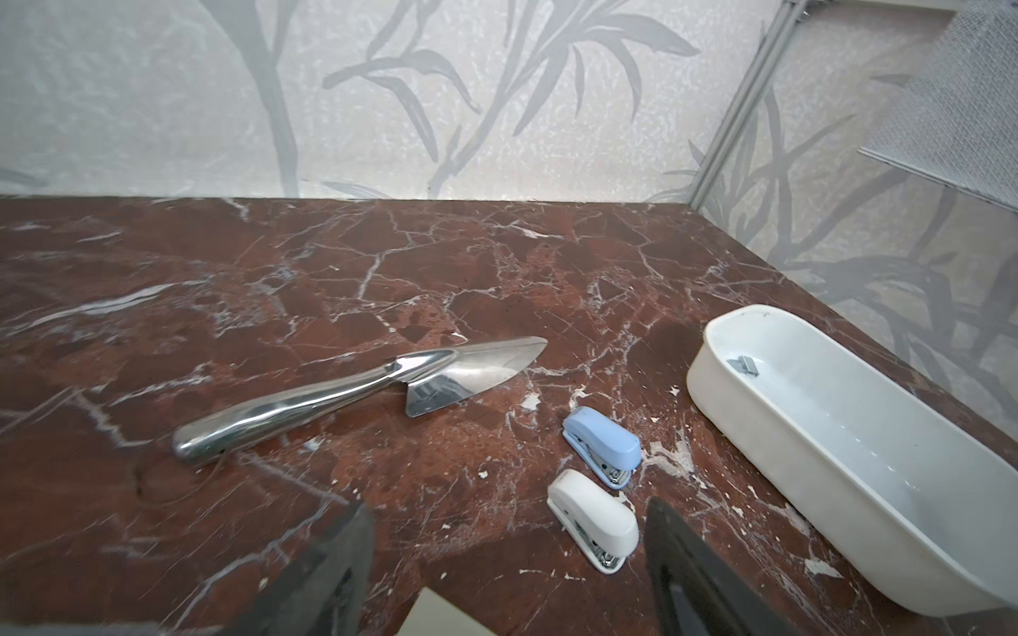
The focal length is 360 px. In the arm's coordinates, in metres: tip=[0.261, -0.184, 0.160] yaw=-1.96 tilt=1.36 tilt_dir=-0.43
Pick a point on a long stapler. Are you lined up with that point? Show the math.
Long stapler: at (435, 616)
Spot straight below the gripper: below the picture
Gap right in the picture ≈ -0.008 m
Gap up in the picture ≈ 0.010 m
Picture right, in the arm's axes = (cos(yaw), sin(yaw)) = (cos(-1.96), sin(-1.96)) = (-0.379, -0.925)
Picture up, in the arm's axes = (-sin(yaw), cos(yaw)) = (0.925, -0.379)
Move = gap right × picture right + gap up × picture up = -0.008 × (-0.379, -0.925) + 0.010 × (0.925, -0.379) = (0.012, 0.004) m
Target = tip + move = (0.261, -0.184) + (0.012, 0.004) = (0.273, -0.180) m
Distance to move = √(0.012² + 0.004²) = 0.013 m
Lined up (within 0.02 m)? 0.013 < 0.02, so yes
